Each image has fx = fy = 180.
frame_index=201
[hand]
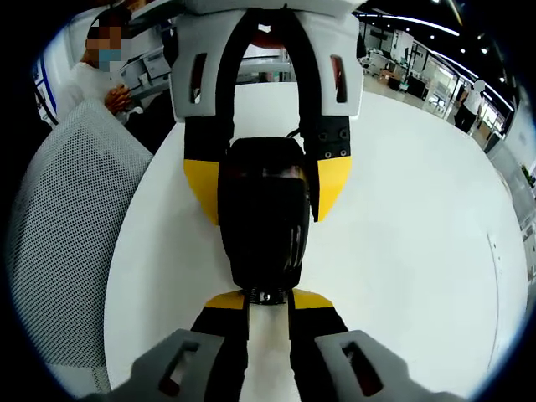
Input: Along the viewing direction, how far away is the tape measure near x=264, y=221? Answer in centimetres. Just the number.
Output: 8.1
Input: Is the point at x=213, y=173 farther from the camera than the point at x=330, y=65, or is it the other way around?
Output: point at x=213, y=173
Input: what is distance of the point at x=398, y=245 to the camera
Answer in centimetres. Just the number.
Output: 13.9
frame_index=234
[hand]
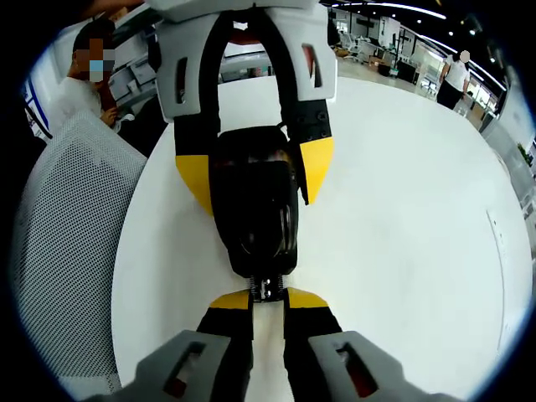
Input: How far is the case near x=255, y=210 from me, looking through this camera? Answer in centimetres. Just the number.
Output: 8.1
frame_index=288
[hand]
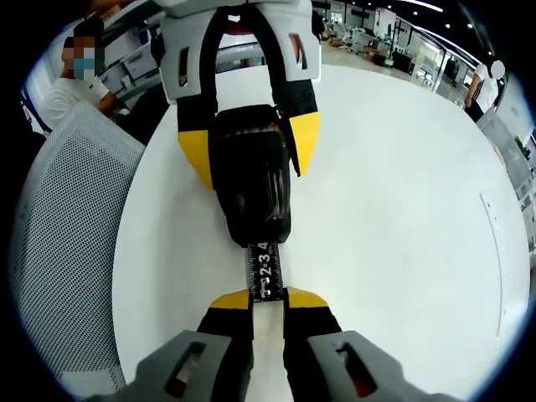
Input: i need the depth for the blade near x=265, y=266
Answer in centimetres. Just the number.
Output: 11.7
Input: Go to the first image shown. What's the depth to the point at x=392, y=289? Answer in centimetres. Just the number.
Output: 11.7
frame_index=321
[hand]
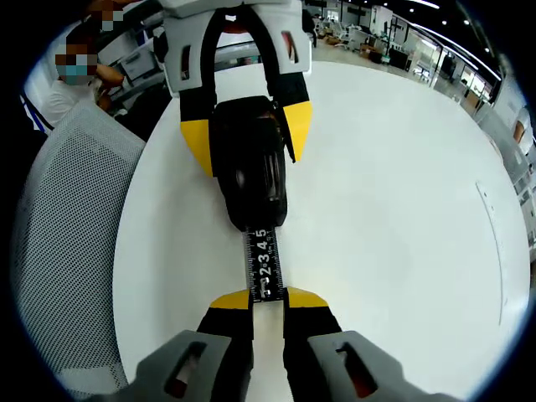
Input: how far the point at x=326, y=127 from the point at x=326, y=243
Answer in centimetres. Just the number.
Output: 15.2
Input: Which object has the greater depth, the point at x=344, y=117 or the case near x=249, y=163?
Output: point at x=344, y=117
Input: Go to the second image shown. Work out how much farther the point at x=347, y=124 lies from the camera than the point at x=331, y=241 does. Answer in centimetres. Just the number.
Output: 8.5
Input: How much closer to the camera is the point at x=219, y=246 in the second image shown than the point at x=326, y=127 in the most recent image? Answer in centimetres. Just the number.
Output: 6.0
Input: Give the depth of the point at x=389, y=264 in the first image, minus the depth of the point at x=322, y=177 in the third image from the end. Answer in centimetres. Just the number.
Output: 2.3
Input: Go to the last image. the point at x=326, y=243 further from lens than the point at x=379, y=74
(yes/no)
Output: No
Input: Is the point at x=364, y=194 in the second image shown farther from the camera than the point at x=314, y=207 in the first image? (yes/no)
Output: Yes
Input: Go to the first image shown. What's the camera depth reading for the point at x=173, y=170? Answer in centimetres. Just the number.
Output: 20.2
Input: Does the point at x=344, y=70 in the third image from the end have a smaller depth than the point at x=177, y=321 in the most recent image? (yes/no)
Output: No
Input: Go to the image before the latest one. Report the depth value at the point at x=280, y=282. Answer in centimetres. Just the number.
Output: 11.2
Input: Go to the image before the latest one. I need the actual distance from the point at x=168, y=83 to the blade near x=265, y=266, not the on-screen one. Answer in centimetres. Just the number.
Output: 13.6
